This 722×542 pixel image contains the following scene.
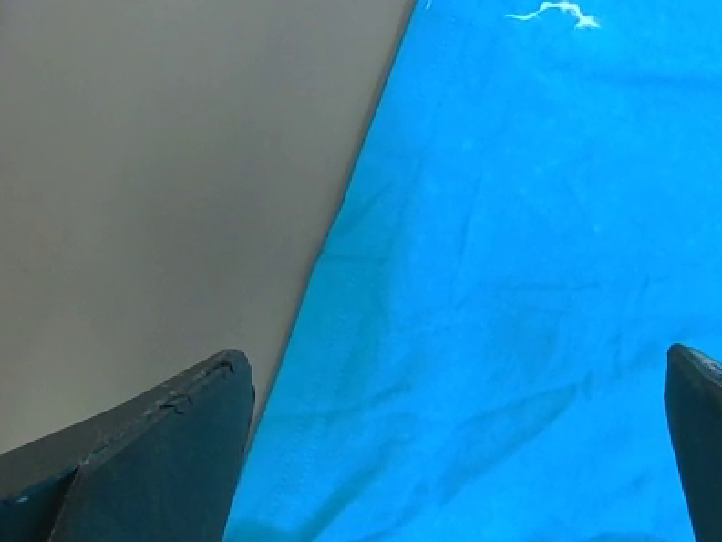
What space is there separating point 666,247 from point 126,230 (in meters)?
0.181

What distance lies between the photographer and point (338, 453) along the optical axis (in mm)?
222

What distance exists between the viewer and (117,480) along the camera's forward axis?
0.317ft

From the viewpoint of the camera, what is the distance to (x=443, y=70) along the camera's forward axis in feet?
0.790

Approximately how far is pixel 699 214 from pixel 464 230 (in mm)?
87

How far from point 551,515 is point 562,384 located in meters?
0.043

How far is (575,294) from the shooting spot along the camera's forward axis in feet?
0.764

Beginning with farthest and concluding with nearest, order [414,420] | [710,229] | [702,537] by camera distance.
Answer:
[710,229] > [414,420] > [702,537]

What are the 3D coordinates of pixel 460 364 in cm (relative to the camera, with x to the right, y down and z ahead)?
(3.2, 3.0, 22.8)

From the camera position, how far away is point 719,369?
120 millimetres

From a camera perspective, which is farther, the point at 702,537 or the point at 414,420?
the point at 414,420

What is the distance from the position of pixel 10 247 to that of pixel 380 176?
0.380 ft

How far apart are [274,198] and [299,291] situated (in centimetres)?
3.2

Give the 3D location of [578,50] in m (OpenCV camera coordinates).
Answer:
(0.077, -0.078, 0.245)

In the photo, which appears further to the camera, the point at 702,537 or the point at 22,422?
the point at 22,422

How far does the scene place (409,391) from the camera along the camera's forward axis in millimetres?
225

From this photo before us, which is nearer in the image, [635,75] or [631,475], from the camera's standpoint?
[631,475]

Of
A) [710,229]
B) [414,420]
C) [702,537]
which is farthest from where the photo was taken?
[710,229]

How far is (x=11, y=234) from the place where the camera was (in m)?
0.231

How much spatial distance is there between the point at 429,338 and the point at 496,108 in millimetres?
81

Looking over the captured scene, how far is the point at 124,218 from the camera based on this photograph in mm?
235

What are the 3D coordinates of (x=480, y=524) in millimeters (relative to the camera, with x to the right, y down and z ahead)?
(38, 81, 223)

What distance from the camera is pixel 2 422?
22.8cm
